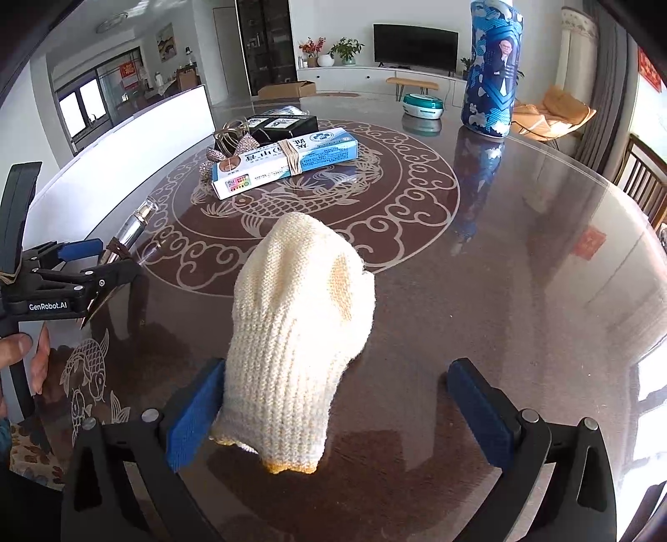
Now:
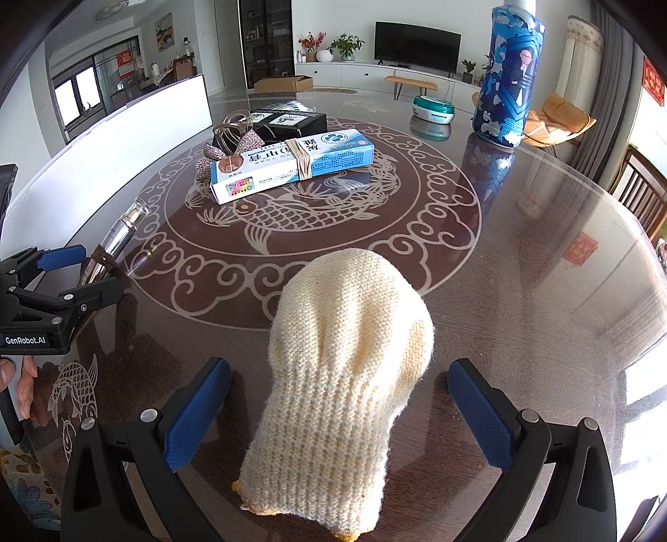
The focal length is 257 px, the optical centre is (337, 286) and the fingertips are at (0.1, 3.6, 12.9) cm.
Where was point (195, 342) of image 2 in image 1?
[195, 312]
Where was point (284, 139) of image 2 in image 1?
[277, 140]
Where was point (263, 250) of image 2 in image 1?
[256, 234]
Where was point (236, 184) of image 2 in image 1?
[234, 181]
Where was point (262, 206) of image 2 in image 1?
[257, 199]
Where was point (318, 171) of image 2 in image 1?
[307, 167]
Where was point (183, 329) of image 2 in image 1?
[185, 303]
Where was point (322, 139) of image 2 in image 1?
[310, 138]
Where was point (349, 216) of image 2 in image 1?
[332, 203]
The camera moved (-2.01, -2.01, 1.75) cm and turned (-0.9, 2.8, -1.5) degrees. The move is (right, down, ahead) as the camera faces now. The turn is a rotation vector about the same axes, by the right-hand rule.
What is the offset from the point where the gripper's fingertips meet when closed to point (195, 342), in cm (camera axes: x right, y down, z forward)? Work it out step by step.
Same point in image 1: (195, 312)
Lens distortion: too large to triangulate
Depth ≈ 12.2 cm
Right of the camera ≈ -7.8 cm
Down from the camera ≈ 3.1 cm
From the fingertips = (right, down, depth) − fingertips = (-7.8, 3.1, 12.2) − (0.1, 3.6, 12.9) = (-7.9, -0.5, -0.7) cm
Between the fingers? no
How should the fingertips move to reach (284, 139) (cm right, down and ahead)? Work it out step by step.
Same point in image 1: (277, 140)
Lens distortion: too large to triangulate
Depth ≈ 22.5 cm
Right of the camera ≈ -5.4 cm
Down from the camera ≈ -14.9 cm
From the fingertips = (right, down, depth) − fingertips = (-5.4, -14.9, 22.5) − (0.1, 3.6, 12.9) = (-5.5, -18.5, 9.6) cm
Between the fingers? no
